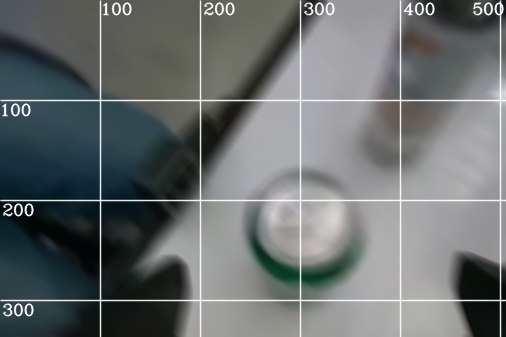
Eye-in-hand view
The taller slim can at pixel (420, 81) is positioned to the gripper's right.
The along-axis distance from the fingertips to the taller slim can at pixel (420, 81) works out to 16.9cm.
